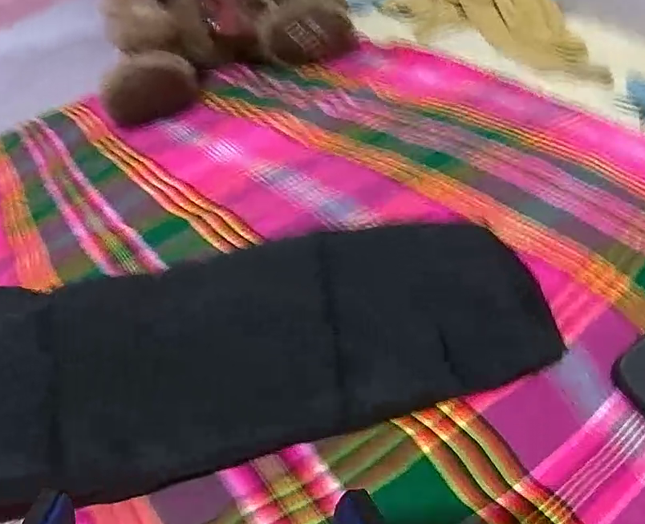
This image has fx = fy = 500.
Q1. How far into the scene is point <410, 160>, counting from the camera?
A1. 39.7 centimetres

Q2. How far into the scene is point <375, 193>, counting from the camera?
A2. 36.2 centimetres

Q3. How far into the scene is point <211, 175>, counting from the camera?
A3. 43.3 centimetres

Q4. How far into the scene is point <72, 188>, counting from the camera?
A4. 48.6 centimetres

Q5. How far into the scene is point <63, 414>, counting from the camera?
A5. 19.6 centimetres

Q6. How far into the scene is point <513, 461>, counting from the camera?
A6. 18.3 centimetres

